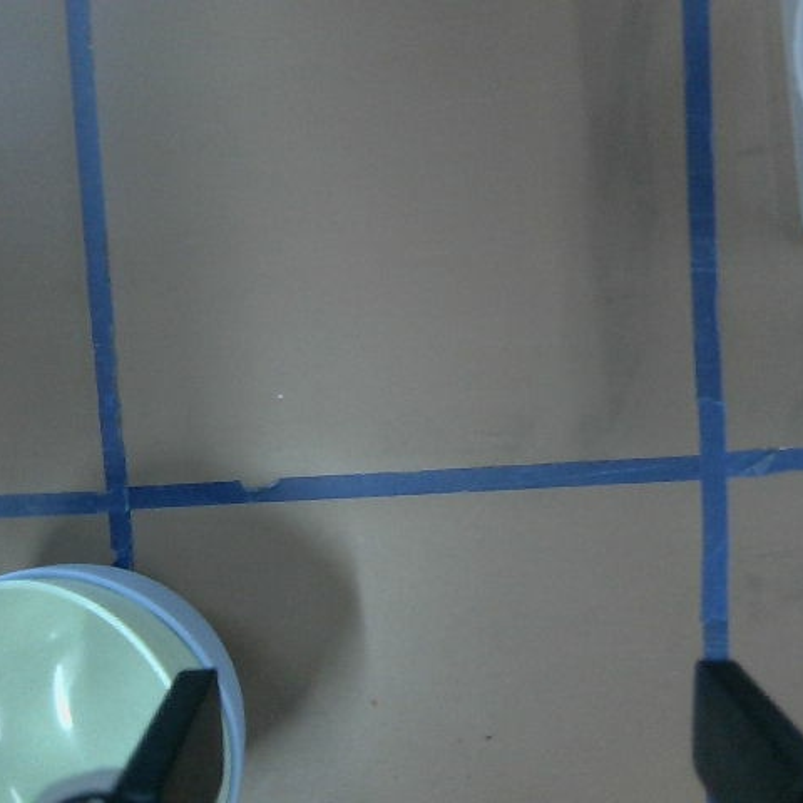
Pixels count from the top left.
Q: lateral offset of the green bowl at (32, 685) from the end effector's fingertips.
Left: 16.4 centimetres.
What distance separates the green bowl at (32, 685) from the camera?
Roughly 32.6 centimetres.
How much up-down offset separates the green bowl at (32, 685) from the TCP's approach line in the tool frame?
Down: 7.9 centimetres.
